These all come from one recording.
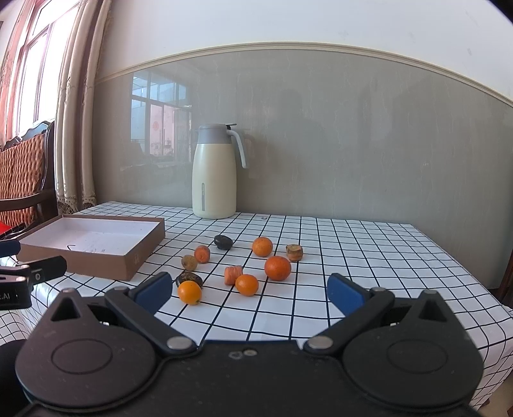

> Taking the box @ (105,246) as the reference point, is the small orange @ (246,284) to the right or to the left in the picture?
Right.
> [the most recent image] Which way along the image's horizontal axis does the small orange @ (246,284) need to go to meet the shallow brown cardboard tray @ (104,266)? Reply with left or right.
Left.
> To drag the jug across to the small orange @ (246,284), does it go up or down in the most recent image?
Down.
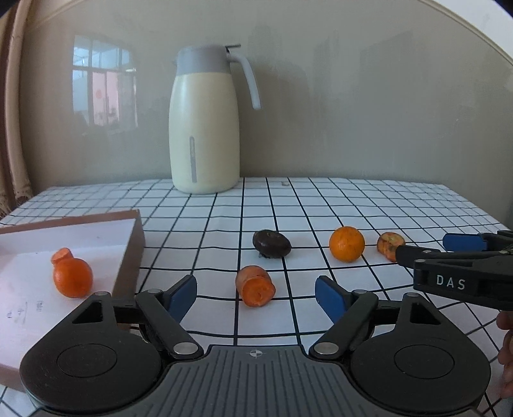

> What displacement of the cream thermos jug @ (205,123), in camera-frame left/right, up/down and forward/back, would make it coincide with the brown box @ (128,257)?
Left: 32 mm / down: 192 mm / back: 171 mm.
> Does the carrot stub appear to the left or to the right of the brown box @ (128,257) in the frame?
Right.
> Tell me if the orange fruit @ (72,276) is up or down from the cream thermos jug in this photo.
Down.
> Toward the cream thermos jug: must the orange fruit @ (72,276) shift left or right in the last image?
Right.
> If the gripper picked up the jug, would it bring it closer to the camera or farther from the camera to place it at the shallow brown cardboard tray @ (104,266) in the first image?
Closer.
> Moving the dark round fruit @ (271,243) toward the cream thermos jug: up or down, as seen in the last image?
Up.
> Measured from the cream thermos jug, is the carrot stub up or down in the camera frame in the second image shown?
Down.
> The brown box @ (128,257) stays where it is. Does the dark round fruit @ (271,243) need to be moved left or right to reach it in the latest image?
Left.
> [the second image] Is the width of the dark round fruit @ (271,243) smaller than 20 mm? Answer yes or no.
No.
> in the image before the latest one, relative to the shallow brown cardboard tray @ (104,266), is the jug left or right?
Right.
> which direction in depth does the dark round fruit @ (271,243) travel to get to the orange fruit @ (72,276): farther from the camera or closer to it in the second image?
Closer.
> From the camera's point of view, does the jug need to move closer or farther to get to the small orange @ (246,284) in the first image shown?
Closer.
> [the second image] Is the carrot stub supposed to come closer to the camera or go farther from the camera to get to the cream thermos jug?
Farther.
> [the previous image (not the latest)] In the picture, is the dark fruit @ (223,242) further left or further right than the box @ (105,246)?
Right.
